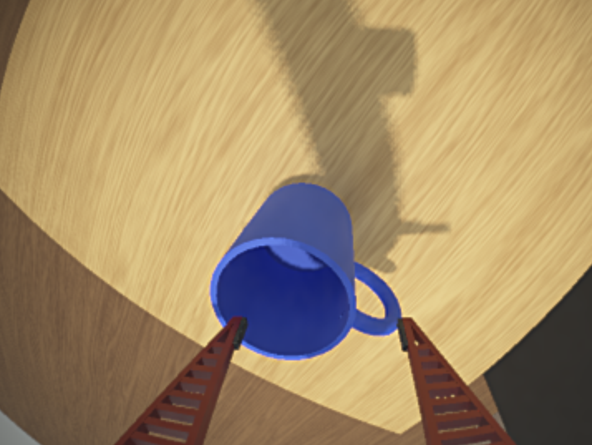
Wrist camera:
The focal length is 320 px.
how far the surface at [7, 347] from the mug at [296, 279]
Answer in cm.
261.0 cm
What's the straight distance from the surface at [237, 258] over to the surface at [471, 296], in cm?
18.1 cm
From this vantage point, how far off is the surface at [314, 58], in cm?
18.0 cm
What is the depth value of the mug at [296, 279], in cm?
21.8 cm
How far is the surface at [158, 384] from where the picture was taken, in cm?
127.1 cm
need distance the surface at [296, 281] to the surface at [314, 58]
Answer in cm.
14.5 cm
